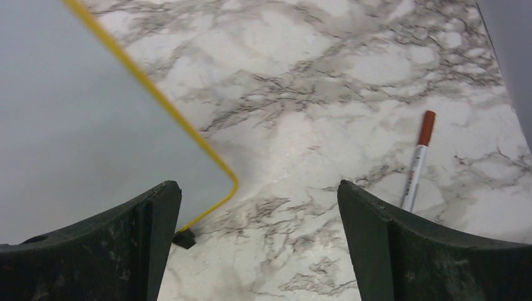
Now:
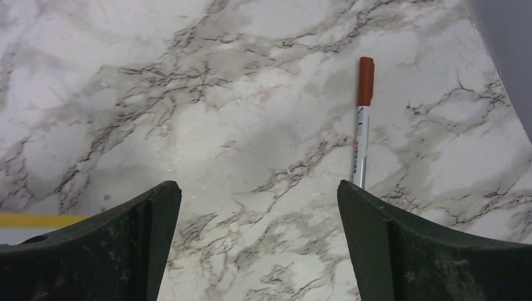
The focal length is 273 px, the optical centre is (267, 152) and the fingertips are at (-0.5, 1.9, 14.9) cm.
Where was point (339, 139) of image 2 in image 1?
[398, 166]
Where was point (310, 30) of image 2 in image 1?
[392, 84]
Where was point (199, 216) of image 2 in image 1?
[276, 198]
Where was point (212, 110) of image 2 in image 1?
[309, 119]
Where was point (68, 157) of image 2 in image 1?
[193, 125]
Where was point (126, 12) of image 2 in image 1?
[268, 41]
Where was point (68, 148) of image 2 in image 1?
[195, 119]
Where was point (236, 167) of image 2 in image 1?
[315, 167]
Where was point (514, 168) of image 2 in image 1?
out of view
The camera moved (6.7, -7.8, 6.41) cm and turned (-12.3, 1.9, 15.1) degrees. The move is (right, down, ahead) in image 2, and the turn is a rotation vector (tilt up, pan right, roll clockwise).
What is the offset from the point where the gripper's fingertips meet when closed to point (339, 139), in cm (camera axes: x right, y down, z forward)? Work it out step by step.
Match in image 1: (398, 166)
Lens distortion: small
Without the rotation = (398, 166) rotated by (12.3, -1.9, -15.1) degrees = (382, 74)
Disparity in y = 74 − 139 = -65 px
Pixels from centre = 74 − 152 = -78 px
Depth = (focal length × move down − pixels from centre × move ahead) ÷ disparity = (273 × (-7.8) − (-78) × 6.41) ÷ (-65) = (-2129.4 − (-499.98)) ÷ (-65) = -1629.42 ÷ (-65) = 25.1 cm
Right of the camera = (x − centre x) × depth ÷ focal length = (339 − 267) × 25.1 ÷ 273 = 6.6 cm
Down from the camera = (y − centre y) × depth ÷ focal length = (139 − 152) × 25.1 ÷ 273 = -1.2 cm
Offset = (right, down, depth) − fingertips = (6.6, -1.2, 25.1) − (-0.5, 1.9, 14.9) = (7.1, -3.1, 10.2) cm
Is that point where the fingertips would close? no
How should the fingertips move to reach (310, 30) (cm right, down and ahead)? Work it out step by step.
Match in image 1: (392, 84)
Lens distortion: small
Without the rotation = (392, 84) rotated by (12.3, -1.9, -15.1) degrees = (361, -14)
Disparity in x = 361 − 310 = 51 px
Pixels from centre = 361 − 267 = 94 px
Depth = (focal length × move right − pixels from centre × move ahead) ÷ disparity = (273 × 6.7 − 94 × 6.41) ÷ 51 = (1829.1 − 602.54) ÷ 51 = 1226.56 ÷ 51 = 24.1 cm
Right of the camera = (x − centre x) × depth ÷ focal length = (310 − 267) × 24.1 ÷ 273 = 3.8 cm
Down from the camera = (y − centre y) × depth ÷ focal length = (30 − 152) × 24.1 ÷ 273 = -10.8 cm
Offset = (right, down, depth) − fingertips = (3.8, -10.8, 24.1) − (-0.5, 1.9, 14.9) = (4.3, -12.7, 9.2) cm
Is that point where the fingertips would close? no
